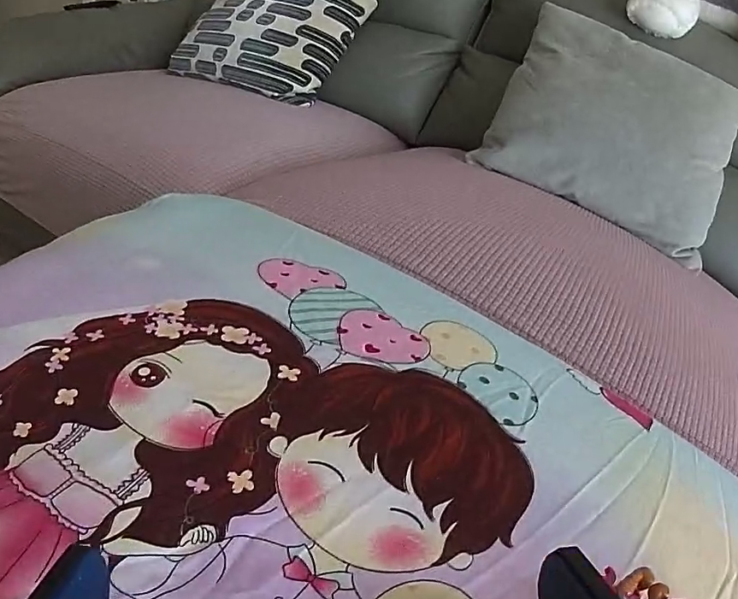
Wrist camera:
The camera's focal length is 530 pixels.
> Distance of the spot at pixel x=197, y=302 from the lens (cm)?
33.7 cm
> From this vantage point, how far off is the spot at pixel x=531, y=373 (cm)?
36.9 cm
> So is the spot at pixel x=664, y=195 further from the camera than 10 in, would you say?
yep
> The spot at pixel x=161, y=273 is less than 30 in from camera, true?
yep
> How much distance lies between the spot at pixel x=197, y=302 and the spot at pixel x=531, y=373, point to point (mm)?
240 mm
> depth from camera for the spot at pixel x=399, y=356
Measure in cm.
34.1 cm
